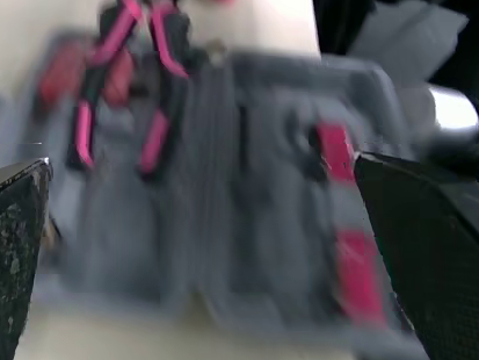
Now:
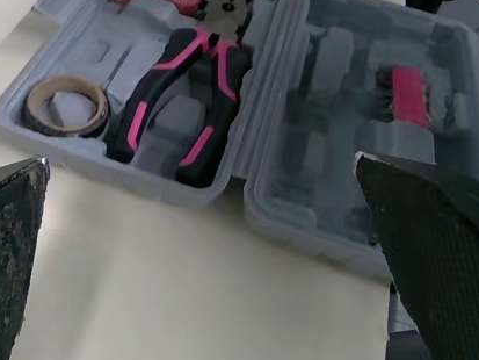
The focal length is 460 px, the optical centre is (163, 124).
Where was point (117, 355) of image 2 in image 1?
out of view
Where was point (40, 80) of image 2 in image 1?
out of view
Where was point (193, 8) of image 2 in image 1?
[121, 100]
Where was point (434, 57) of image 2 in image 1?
[354, 106]
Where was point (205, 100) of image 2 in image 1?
[150, 198]
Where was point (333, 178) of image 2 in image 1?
[286, 259]
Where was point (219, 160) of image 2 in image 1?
[176, 266]
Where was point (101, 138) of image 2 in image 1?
[55, 267]
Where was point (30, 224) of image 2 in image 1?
on the gripper
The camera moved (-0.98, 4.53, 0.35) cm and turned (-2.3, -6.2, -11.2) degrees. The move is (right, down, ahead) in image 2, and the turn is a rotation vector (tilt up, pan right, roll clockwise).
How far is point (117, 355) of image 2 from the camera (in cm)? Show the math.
In image 1: out of view, so can't triangulate
Depth ≈ 17.6 cm
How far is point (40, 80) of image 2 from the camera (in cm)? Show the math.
In image 1: out of view, so can't triangulate
Depth ≈ 24.6 cm
